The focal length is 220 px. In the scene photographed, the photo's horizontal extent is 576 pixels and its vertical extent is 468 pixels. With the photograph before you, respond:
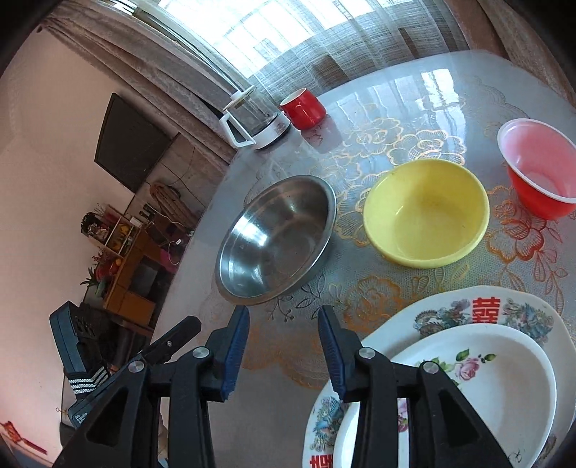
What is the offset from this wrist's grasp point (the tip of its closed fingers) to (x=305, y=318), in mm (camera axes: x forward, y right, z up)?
(92, 21, -33)

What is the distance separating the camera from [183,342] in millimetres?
174

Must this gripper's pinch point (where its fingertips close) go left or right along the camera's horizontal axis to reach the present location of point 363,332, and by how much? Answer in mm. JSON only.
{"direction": "right", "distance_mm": 68}

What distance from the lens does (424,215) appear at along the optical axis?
186mm

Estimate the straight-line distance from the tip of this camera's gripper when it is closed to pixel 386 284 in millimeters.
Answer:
108

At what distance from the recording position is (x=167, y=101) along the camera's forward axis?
84.5 cm

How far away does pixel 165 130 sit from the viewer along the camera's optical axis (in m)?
1.146

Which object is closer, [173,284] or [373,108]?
[373,108]

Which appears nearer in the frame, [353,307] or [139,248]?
[353,307]

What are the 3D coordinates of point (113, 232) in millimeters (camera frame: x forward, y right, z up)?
(2355, -2302, 258)

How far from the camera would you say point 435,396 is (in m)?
0.049

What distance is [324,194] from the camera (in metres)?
0.227

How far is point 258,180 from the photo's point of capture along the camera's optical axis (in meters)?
0.481

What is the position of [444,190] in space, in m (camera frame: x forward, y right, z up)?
(0.166, 0.155, 0.058)

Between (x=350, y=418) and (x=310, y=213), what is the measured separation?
226mm

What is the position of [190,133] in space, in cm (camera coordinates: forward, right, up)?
(104.6, -52.7, 66.6)

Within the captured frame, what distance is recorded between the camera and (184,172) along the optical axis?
1.512 m

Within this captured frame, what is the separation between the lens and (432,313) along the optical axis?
113mm

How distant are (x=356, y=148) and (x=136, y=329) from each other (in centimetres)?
281.3

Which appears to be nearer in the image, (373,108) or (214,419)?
(214,419)

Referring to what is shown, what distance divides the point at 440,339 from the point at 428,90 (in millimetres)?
447

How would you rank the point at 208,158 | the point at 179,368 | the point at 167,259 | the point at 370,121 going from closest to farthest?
the point at 179,368 < the point at 370,121 < the point at 208,158 < the point at 167,259

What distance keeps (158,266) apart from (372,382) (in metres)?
3.150

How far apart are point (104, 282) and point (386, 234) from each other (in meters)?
3.081

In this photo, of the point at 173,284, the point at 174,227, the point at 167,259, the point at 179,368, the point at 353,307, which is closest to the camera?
the point at 179,368

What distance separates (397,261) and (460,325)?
0.067 metres

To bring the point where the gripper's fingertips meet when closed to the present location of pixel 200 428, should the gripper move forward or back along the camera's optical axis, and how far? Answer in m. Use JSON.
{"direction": "back", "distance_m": 0.086}
